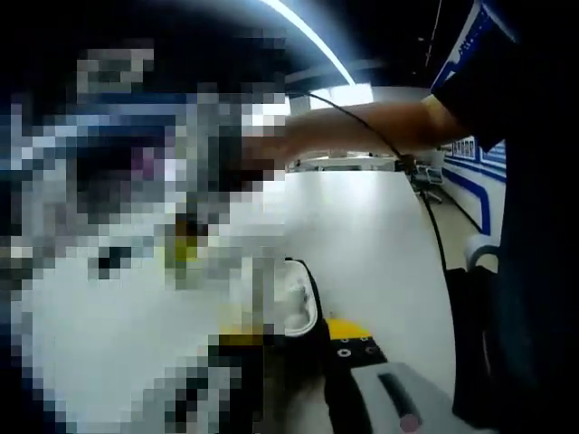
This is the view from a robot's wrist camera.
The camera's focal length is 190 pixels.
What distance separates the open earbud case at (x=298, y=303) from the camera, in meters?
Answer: It's about 0.100 m away.
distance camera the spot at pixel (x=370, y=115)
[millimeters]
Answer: Its depth is about 216 mm.
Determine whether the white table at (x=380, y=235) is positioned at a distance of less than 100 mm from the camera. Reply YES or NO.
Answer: NO.
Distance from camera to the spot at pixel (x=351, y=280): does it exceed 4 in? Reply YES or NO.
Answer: YES.
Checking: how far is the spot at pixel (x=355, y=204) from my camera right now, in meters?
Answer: The depth is 0.371 m.
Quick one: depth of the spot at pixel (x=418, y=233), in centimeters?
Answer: The spot at pixel (x=418, y=233) sits about 22.8 cm away.
